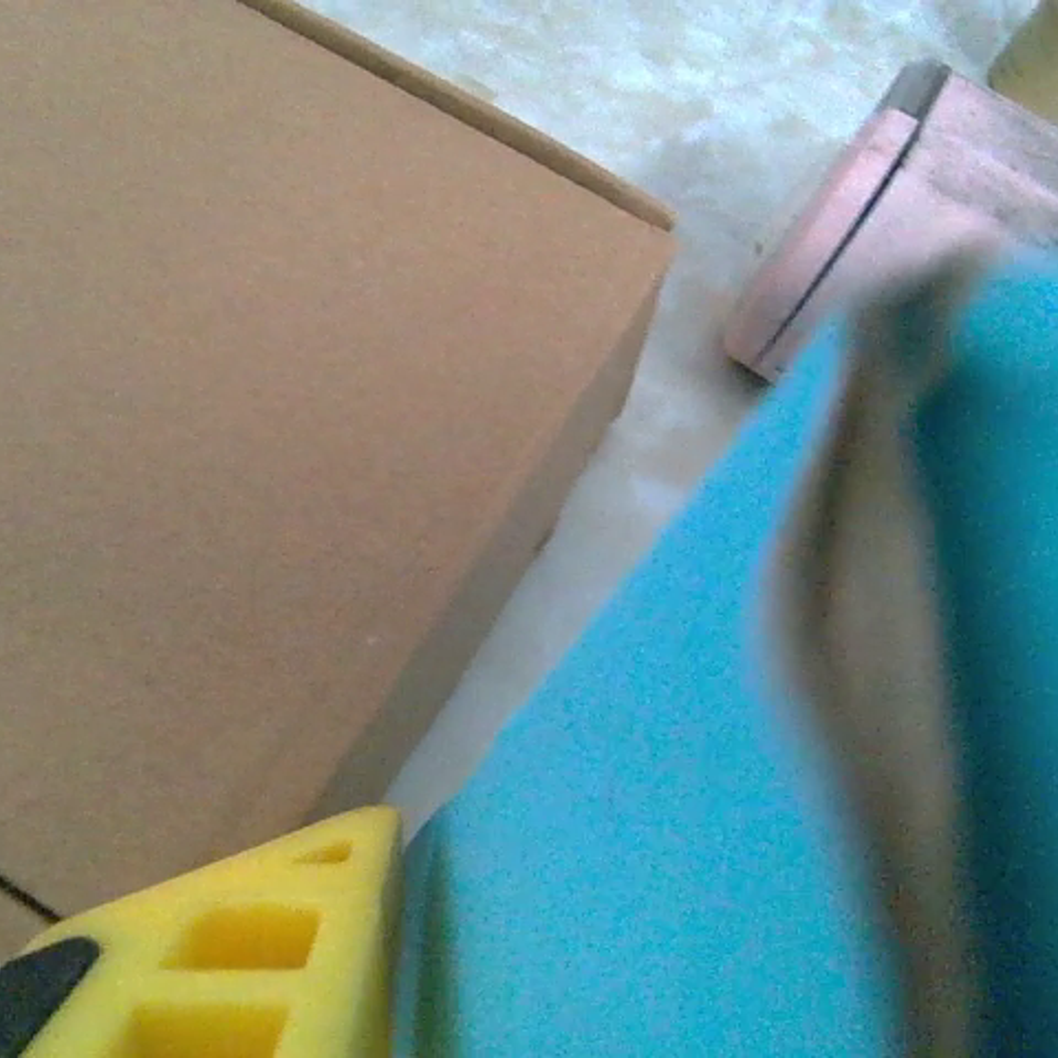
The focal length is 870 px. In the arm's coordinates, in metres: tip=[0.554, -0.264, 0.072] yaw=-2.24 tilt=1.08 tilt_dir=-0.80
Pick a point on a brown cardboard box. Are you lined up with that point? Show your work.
Brown cardboard box: at (197, 362)
Spot straight below the gripper: (451, 852)
Gap right in the picture: about -0.037 m
Gap up in the picture: about 0.061 m
Picture right, in the arm's axes = (cos(yaw), sin(yaw)) = (cos(-2.24), sin(-2.24)) = (-0.620, -0.784)
Picture up, in the arm's axes = (-sin(yaw), cos(yaw)) = (0.784, -0.620)
Move = gap right * picture right + gap up * picture up = -0.037 * (-0.620, -0.784) + 0.061 * (0.784, -0.620) = (0.071, -0.009) m
New position = tip + move = (0.554, -0.264) + (0.071, -0.009) = (0.625, -0.273) m
Distance to move = sqrt(0.071^2 + (-0.009)^2) = 0.072 m
Lined up (within 0.02 m)? 0.072 >= 0.02, so no
